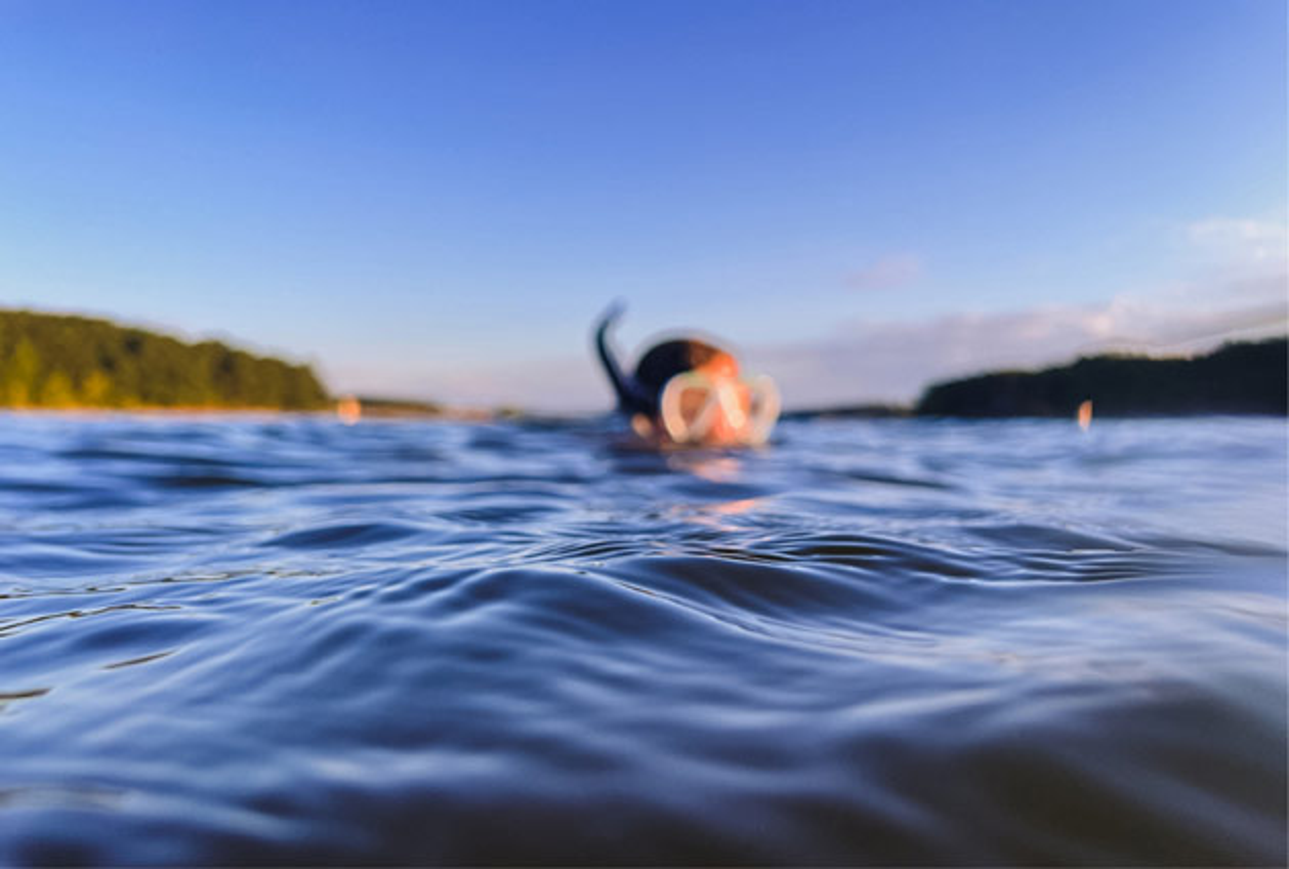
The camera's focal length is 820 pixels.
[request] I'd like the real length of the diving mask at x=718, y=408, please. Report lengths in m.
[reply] It's about 0.159 metres long.
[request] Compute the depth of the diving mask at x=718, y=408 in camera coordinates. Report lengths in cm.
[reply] Maybe 108.0 centimetres.
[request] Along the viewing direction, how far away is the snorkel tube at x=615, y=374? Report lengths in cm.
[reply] That's 110.4 centimetres.
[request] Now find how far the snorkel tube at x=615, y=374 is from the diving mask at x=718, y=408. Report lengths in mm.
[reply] The distance is about 146 millimetres.
